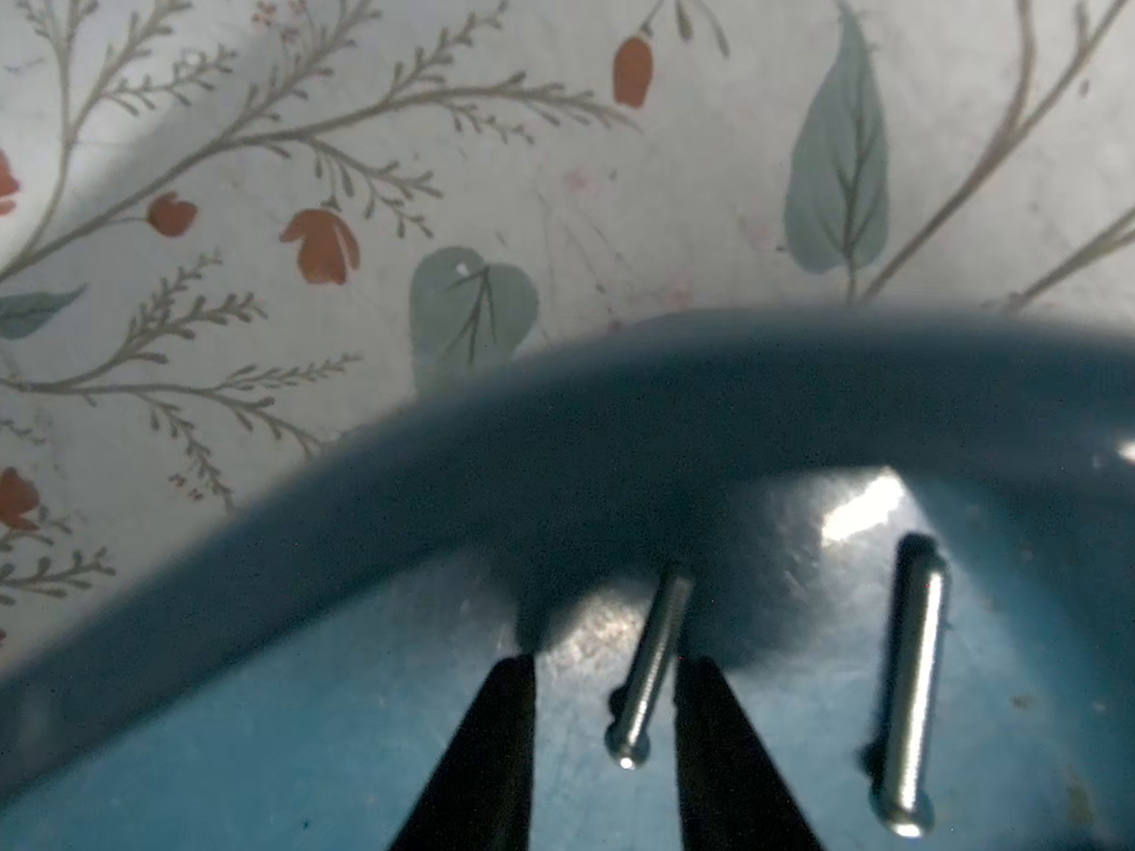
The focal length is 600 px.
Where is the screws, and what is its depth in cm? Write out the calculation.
Location: (652, 659)
Opposite edges: (619, 764), (675, 569)
Span in pixels = sqrt((675 - 619)^2 + (764 - 569)^2) = 203 px
Actual span ≈ 3.6 cm
Depth = focal length * actual span / span in pixels = 600 * 3.6 / 203 = 10.6 cm
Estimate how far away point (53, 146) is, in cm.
9.7
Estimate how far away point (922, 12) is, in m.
0.080
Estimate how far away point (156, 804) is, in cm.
12.2
